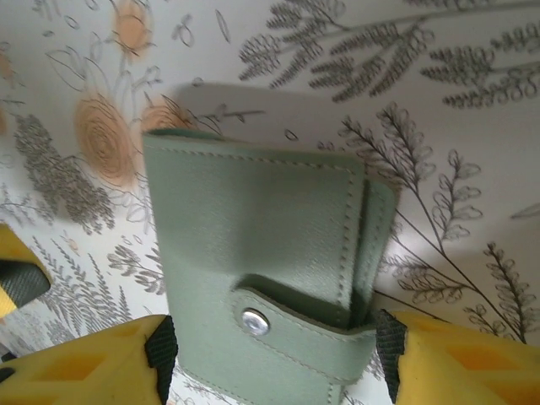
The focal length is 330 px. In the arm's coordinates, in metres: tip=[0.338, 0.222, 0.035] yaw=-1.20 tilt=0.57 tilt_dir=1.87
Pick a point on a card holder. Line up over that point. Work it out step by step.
Card holder: pixel (253, 245)
Going straight down, the gripper lands at: (287, 315)
Error right in the picture ≈ -0.013 m
Error up in the picture ≈ 0.020 m
Picture right, in the arm's axes = (cos(yaw), sin(yaw)) = (cos(-1.20), sin(-1.20)) = (0.362, -0.932)
Picture up, in the arm's axes = (-sin(yaw), cos(yaw)) = (0.932, 0.362)
Move = error right × picture right + error up × picture up = -0.013 × (0.362, -0.932) + 0.020 × (0.932, 0.362) = (0.014, 0.019) m
Target = tip + move = (0.338, 0.222) + (0.014, 0.019) = (0.352, 0.241) m
Distance to move = √(0.014² + 0.019²) = 0.024 m
Lined up to begin with (within 0.02 m)? 0.024 ≥ 0.02, so no
